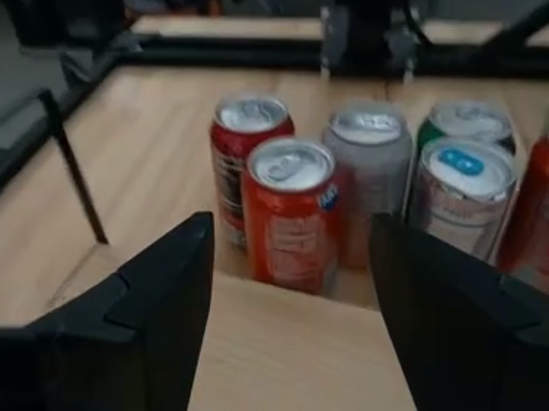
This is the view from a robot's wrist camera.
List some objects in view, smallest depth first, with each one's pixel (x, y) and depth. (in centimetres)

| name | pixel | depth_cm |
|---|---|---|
| silver soda can | [463, 191] | 26.0 |
| red soda can | [294, 216] | 28.8 |
| silver soda can | [370, 143] | 32.1 |
| green soda can | [467, 119] | 32.5 |
| red soda can | [241, 124] | 34.7 |

